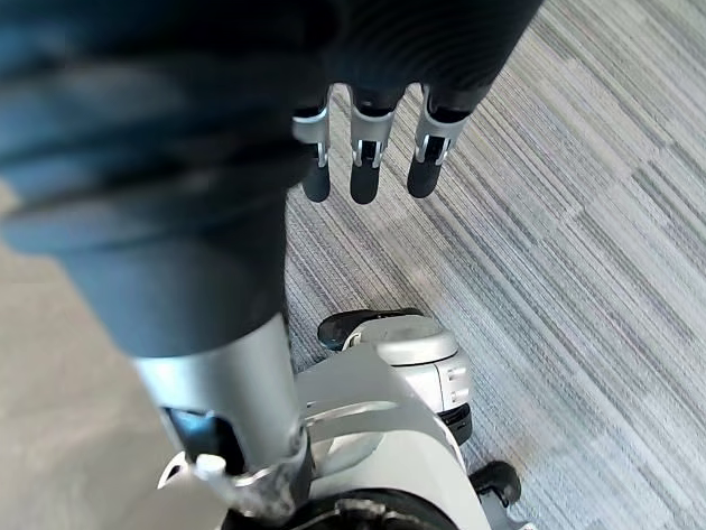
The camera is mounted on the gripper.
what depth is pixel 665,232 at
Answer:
57.6 cm
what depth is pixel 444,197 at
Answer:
60.2 cm
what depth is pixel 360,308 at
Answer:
58.3 cm
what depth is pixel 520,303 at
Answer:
57.6 cm
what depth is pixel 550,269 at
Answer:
58.0 cm
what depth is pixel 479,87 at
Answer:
9.0 cm
